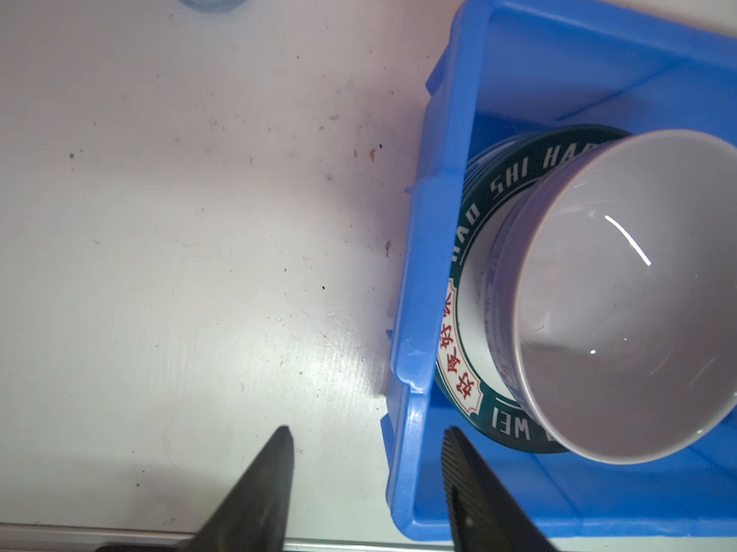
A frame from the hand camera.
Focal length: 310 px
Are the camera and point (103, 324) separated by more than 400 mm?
No.
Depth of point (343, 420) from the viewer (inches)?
9.8
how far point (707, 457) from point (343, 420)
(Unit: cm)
28.0
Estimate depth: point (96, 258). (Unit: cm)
20.7
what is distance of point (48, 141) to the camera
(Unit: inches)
7.6
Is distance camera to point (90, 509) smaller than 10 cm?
No.
